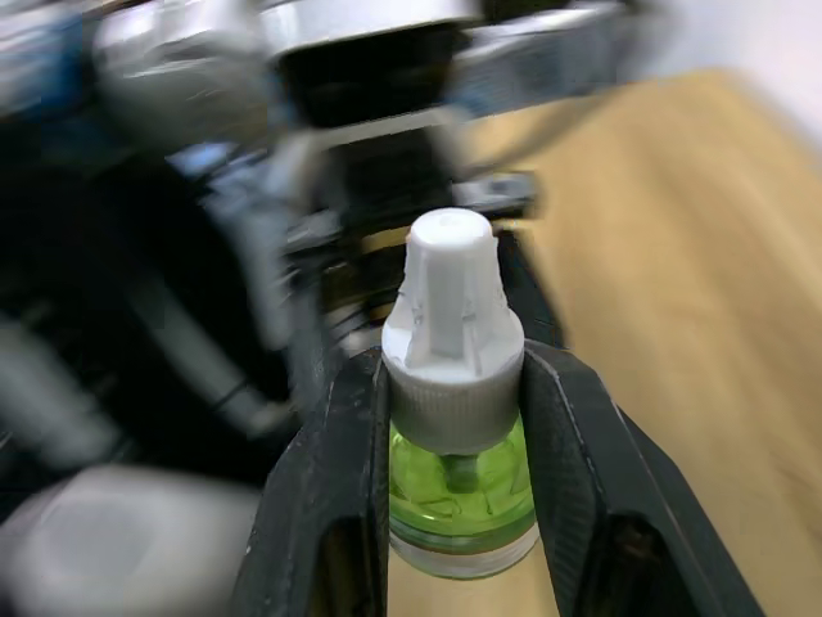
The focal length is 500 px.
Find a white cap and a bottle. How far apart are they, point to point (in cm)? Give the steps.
White cap: at (452, 333), depth ~ 8.0 cm
Bottle: at (464, 521), depth ~ 9.4 cm
Difference in the image plane ~ 3.6 cm
Depth difference = 9.4 - 8.0 = 1.4 cm
Total distance = sqrt(difference in the image plane**2 + depth difference**2) = sqrt(3.6**2 + 1.4**2) = 3.9 cm
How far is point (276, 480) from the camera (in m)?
0.064
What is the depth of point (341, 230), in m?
0.149
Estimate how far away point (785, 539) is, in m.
0.204
